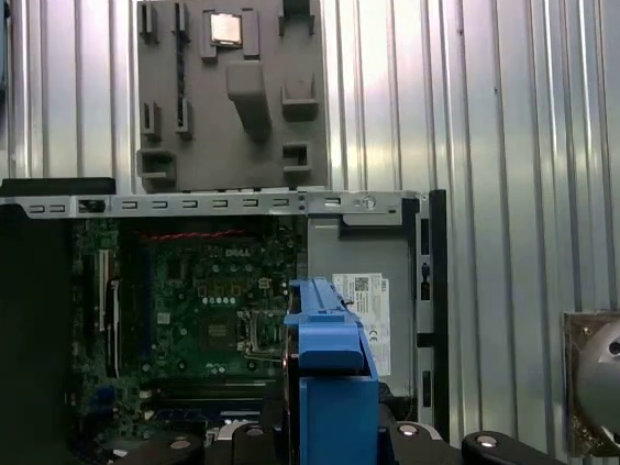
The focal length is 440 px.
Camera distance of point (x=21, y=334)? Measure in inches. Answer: approximately 13.8 in
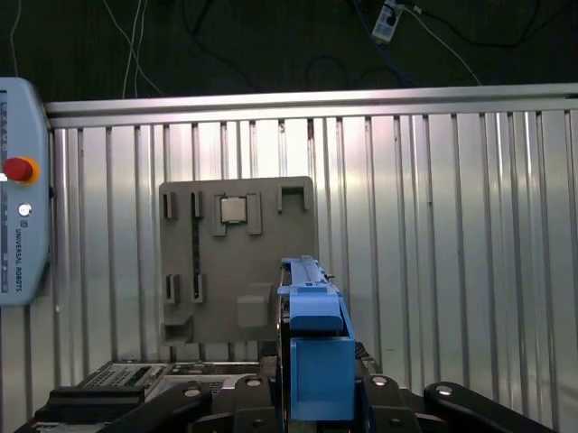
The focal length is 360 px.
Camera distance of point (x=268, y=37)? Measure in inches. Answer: approximately 52.6 in
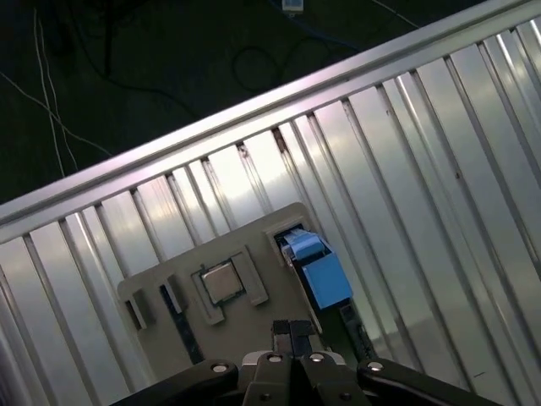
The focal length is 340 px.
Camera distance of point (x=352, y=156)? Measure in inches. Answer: approximately 13.9 in
